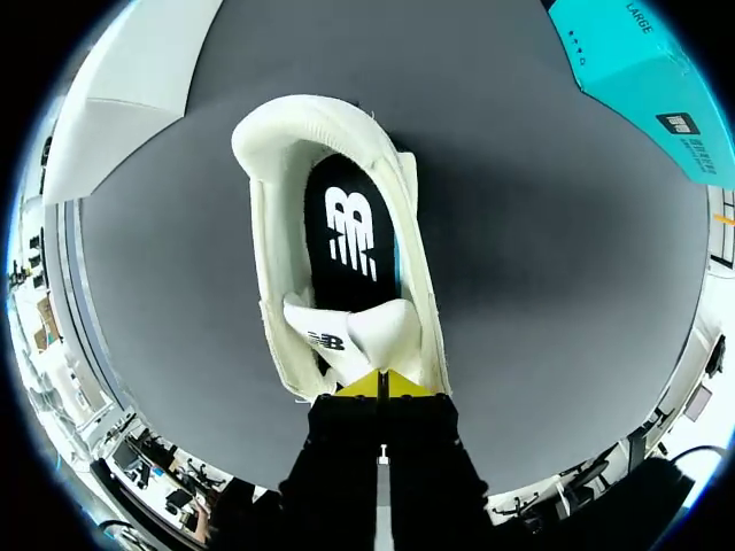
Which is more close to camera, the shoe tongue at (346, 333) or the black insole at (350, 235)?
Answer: It looks like the shoe tongue is nearer.
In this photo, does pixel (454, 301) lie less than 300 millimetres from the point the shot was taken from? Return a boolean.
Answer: true
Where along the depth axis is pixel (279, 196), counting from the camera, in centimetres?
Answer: Roughly 11 centimetres from the viewpoint.
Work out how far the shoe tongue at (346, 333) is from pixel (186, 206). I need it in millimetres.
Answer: Roughly 221 millimetres in a straight line.
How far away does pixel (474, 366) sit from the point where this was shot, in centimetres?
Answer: That's 21 centimetres.
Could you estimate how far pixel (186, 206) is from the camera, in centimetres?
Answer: It's roughly 17 centimetres from the lens.
